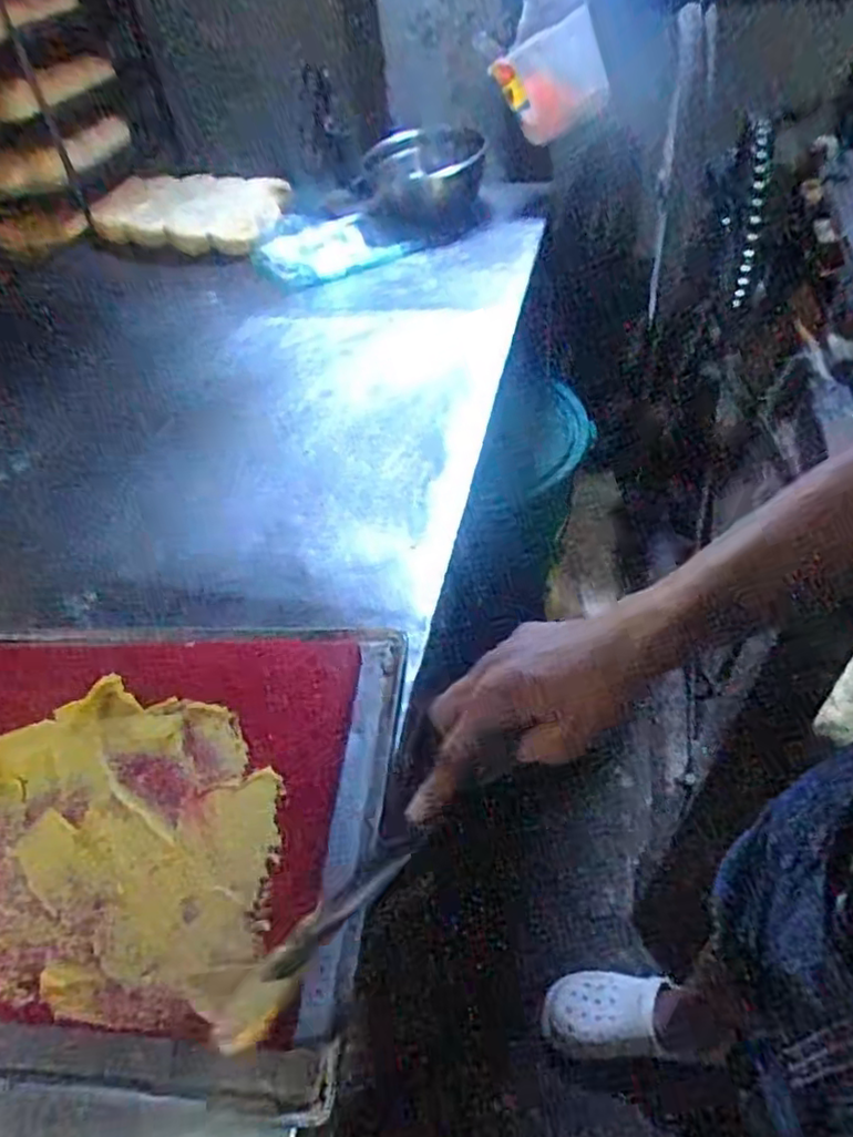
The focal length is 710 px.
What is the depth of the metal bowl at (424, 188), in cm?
117.1
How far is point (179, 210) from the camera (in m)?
1.19
